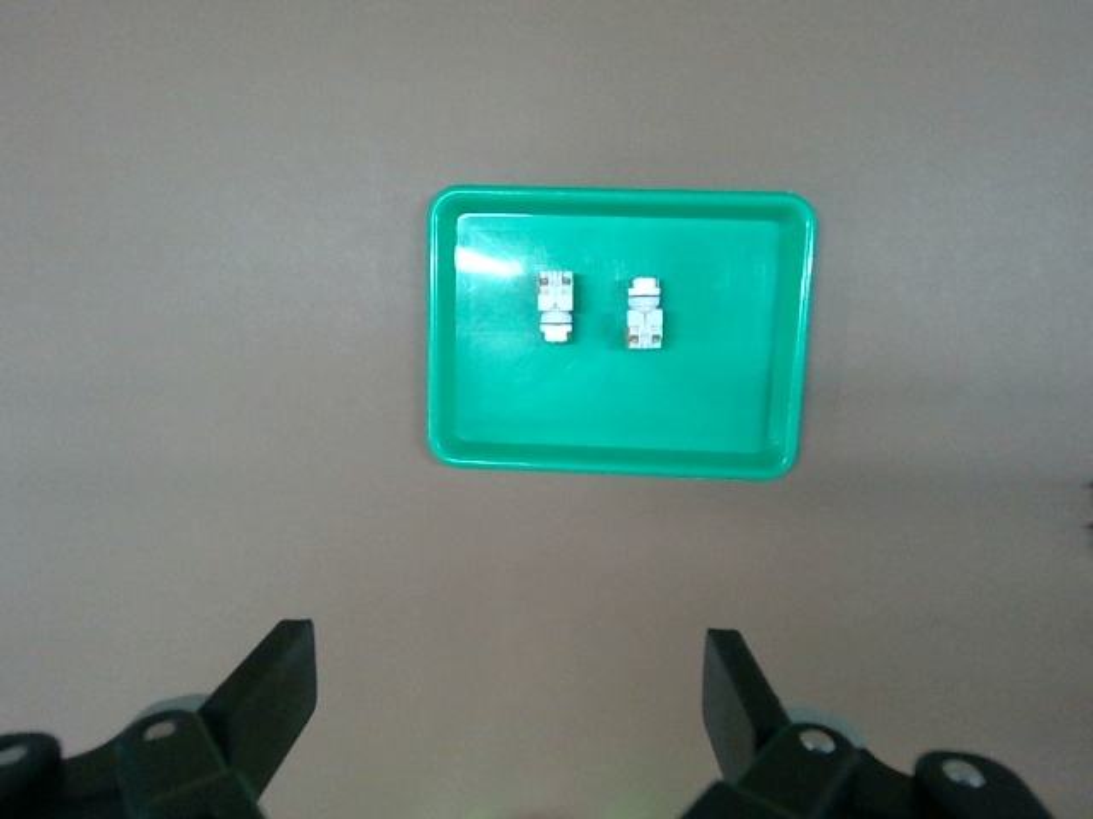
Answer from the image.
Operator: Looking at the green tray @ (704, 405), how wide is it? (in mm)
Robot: 336 mm
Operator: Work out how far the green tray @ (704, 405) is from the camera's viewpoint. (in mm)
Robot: 618 mm
